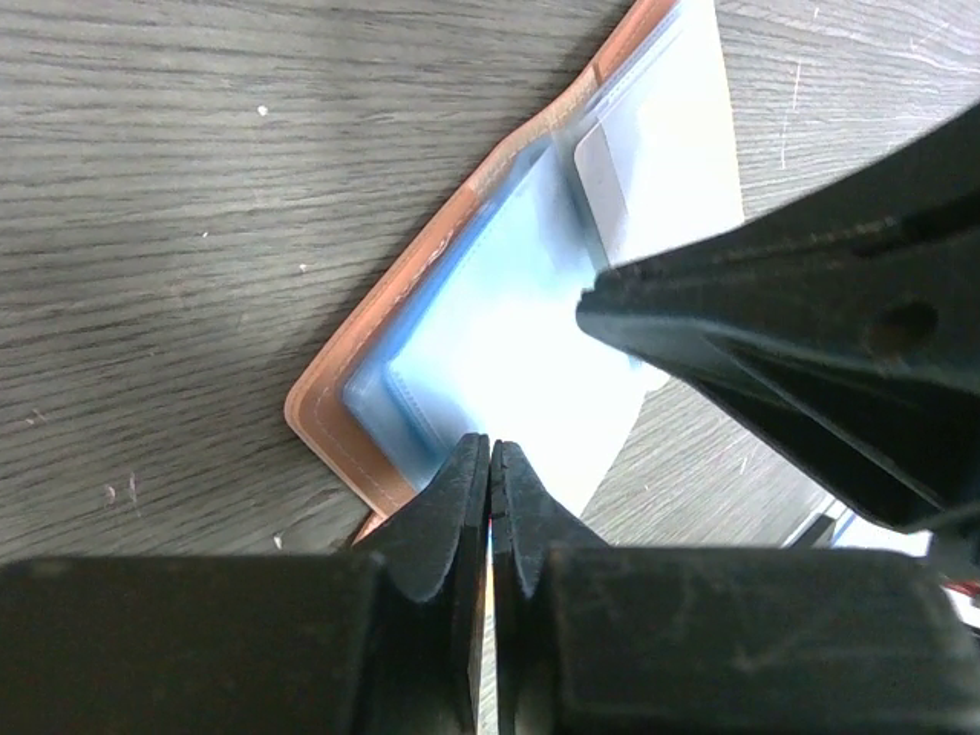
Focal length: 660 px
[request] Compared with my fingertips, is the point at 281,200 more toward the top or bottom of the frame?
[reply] The point at 281,200 is nearer the top of the frame than the fingertips.
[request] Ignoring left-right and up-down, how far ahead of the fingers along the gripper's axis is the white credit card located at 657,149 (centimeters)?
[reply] Roughly 7.9cm ahead of the tips.
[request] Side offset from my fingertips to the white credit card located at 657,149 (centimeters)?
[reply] 4.6cm right to line up with the white credit card located at 657,149.
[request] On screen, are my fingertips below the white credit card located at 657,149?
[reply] Yes.
